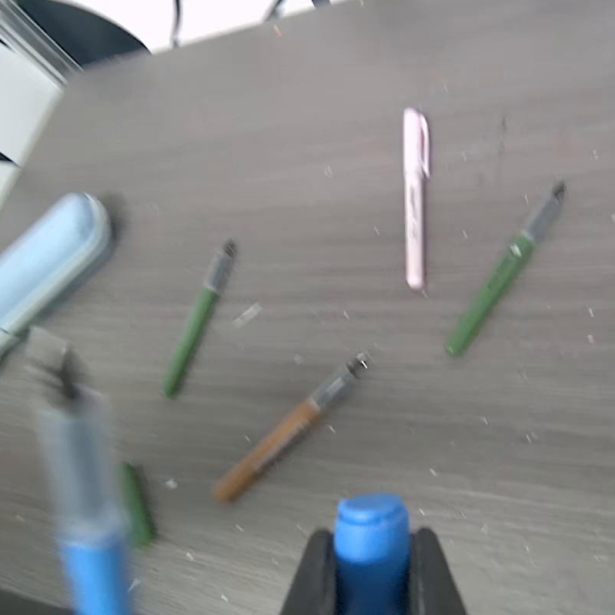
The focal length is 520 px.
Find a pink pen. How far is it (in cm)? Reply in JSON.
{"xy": [417, 131], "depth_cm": 39.0}
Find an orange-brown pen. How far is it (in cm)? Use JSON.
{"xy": [335, 387], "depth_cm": 32.6}
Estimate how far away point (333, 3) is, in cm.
54.3
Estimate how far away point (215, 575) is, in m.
0.306
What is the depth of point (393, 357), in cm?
32.3
